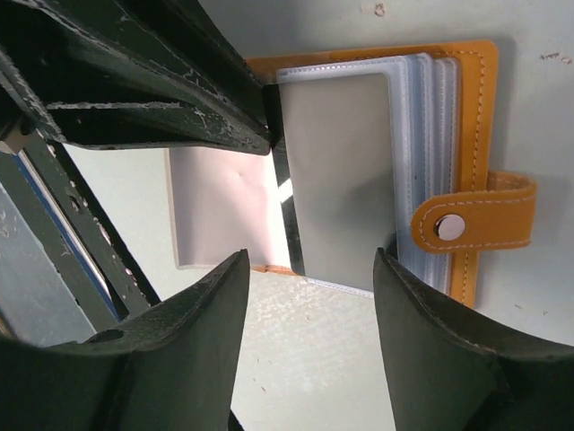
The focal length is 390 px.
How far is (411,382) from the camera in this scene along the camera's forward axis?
0.091 meters

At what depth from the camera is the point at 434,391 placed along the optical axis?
74mm

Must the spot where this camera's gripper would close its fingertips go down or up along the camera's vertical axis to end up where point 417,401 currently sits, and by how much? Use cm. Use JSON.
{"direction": "down", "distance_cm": 2.6}

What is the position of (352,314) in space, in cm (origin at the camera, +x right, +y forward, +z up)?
(3.3, 19.2, -5.0)

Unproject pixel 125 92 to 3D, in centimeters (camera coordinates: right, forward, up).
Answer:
(-5.8, 14.4, 4.5)

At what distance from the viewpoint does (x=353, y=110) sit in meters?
0.134

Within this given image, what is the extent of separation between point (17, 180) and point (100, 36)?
0.313m

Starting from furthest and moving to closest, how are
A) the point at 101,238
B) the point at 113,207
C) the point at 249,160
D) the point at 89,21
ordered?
1. the point at 101,238
2. the point at 113,207
3. the point at 249,160
4. the point at 89,21

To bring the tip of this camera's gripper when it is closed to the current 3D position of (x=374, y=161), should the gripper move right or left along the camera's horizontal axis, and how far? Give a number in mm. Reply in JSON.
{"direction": "right", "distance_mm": 22}

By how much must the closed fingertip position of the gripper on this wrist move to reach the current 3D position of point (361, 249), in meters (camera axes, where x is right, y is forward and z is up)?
(0.021, 0.005, 0.003)

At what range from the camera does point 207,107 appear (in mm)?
142

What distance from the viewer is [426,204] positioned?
118mm

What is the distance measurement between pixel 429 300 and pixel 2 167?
0.414 m

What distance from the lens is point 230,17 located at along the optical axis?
6.71 inches

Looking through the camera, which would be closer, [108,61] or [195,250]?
[108,61]

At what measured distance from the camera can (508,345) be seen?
63 millimetres

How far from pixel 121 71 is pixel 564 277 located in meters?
0.169

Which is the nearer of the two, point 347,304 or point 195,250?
point 347,304

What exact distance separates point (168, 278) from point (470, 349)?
253 millimetres

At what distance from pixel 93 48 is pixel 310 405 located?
22.0 cm

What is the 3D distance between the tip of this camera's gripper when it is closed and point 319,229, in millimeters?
19

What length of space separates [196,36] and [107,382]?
12.2cm

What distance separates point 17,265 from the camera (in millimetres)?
458

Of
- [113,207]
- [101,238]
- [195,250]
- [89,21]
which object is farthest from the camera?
[101,238]

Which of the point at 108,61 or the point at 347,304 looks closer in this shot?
the point at 108,61

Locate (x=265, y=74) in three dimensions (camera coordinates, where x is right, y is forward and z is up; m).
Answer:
(-0.009, 0.163, 0.059)

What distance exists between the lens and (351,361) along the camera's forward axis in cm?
20.5
